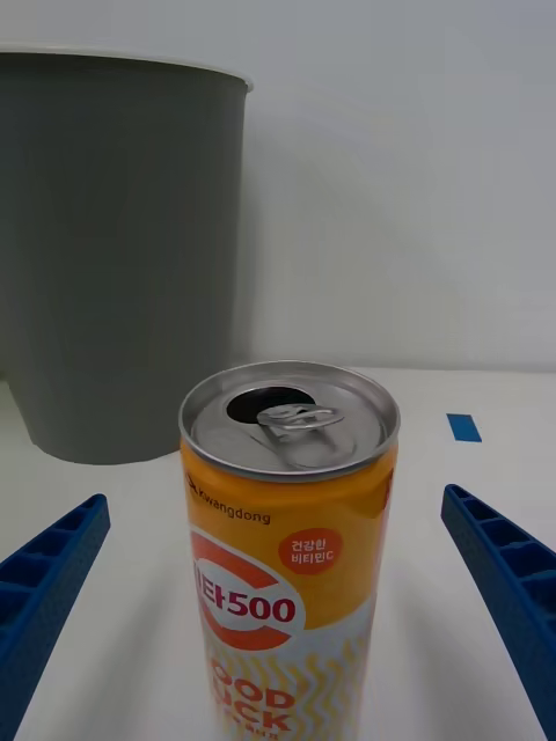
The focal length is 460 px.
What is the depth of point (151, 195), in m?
0.236
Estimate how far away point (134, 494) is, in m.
0.276
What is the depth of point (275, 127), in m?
0.369
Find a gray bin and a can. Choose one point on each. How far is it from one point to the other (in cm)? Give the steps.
Gray bin: pixel (118, 217), depth ≈ 23.4 cm
Can: pixel (289, 494), depth ≈ 8.7 cm
Gap across the image ≈ 13.3 cm
Depth gap = 23.4 − 8.7 = 14.7 cm
Straight-line distance = √(gap across the image² + depth gap²) = √(13.3² + 14.7²) = 19.8 cm
